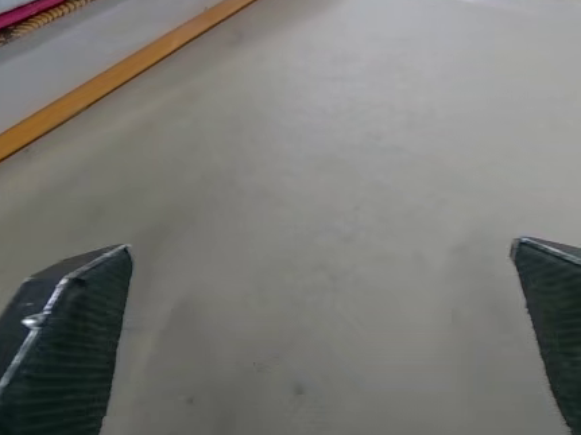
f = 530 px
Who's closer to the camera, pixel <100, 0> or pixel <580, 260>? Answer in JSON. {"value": "pixel <580, 260>"}
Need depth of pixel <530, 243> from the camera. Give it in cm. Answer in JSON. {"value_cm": 9.5}
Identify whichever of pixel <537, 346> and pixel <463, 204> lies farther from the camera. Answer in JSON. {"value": "pixel <463, 204>"}
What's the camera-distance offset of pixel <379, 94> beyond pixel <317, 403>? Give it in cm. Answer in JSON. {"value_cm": 6.1}
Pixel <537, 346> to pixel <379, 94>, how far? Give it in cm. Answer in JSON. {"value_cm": 8.9}
